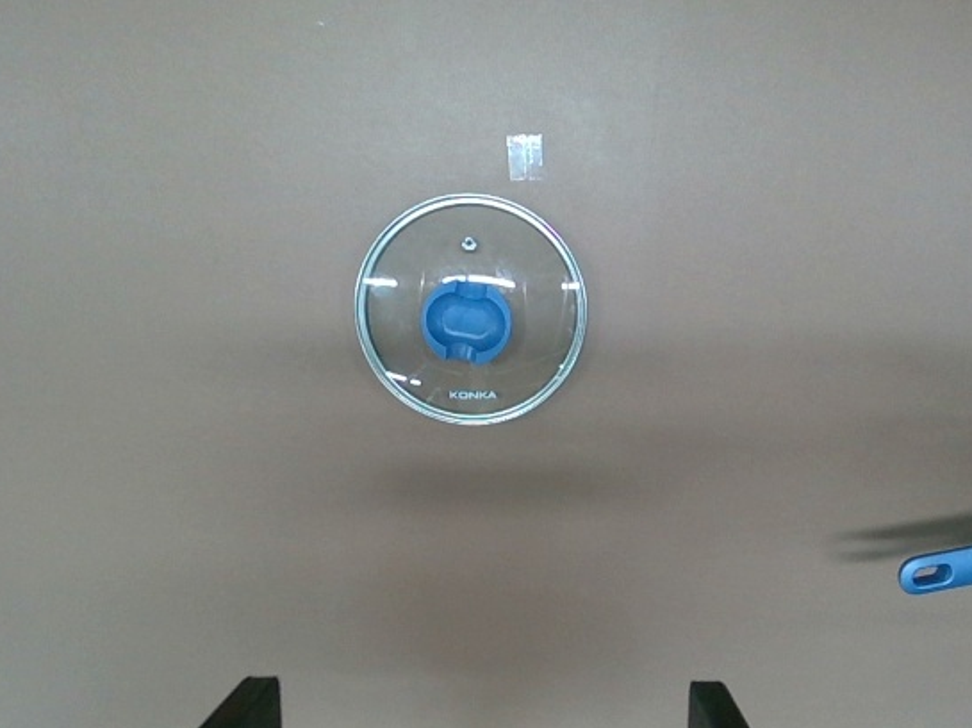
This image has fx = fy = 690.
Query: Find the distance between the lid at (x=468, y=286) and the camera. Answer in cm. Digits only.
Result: 50.5
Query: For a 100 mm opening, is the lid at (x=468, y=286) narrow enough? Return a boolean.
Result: False
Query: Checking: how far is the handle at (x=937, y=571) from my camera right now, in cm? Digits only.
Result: 48.4
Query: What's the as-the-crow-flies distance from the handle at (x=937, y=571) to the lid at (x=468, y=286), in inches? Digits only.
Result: 15.4
